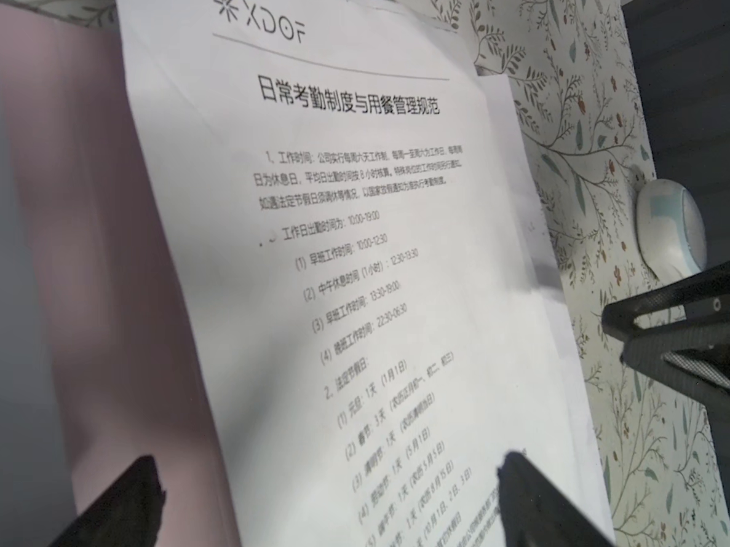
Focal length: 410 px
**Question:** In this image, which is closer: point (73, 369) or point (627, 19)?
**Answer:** point (73, 369)

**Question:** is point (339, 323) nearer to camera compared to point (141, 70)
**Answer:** No.

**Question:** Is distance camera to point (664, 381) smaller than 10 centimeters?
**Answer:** No.

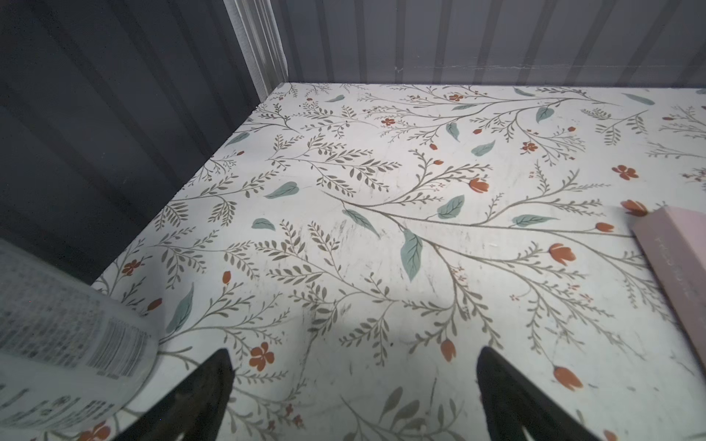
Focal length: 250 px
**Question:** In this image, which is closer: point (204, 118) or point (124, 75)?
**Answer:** point (124, 75)

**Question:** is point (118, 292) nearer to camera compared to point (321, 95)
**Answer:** Yes.

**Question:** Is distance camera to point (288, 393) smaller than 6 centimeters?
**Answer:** No.

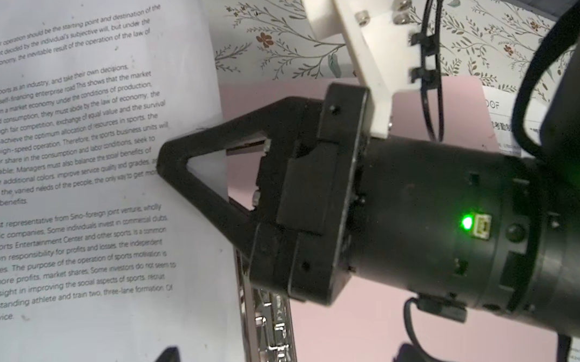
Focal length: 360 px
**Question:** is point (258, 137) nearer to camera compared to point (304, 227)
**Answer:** No.

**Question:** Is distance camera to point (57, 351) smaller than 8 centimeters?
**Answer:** No.

